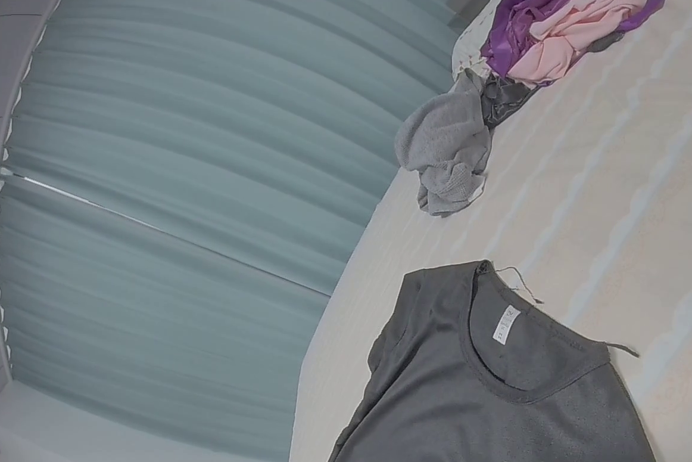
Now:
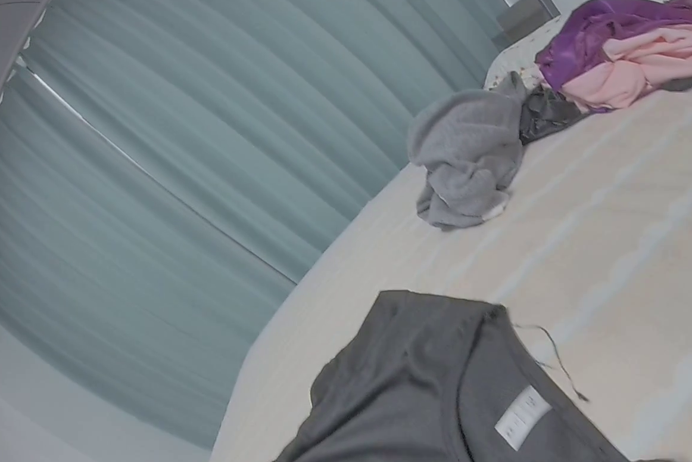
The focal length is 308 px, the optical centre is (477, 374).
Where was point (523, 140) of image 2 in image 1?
[489, 126]
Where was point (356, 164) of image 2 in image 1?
[356, 173]
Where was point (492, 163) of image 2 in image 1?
[466, 154]
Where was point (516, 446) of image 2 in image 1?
[504, 341]
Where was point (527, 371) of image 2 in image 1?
[506, 296]
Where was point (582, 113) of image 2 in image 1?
[531, 90]
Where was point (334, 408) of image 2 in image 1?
[388, 367]
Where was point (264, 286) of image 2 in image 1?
[298, 304]
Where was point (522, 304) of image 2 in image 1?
[501, 256]
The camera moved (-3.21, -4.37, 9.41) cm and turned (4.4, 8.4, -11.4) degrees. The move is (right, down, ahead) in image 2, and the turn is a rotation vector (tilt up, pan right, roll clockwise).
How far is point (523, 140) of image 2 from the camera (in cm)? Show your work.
Same point in image 1: (489, 126)
Lens distortion: too large to triangulate
Estimated depth ≈ 37.5 cm
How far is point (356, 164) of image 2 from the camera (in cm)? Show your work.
Same point in image 1: (356, 173)
Lens distortion: too large to triangulate
Estimated depth ≈ 118.6 cm
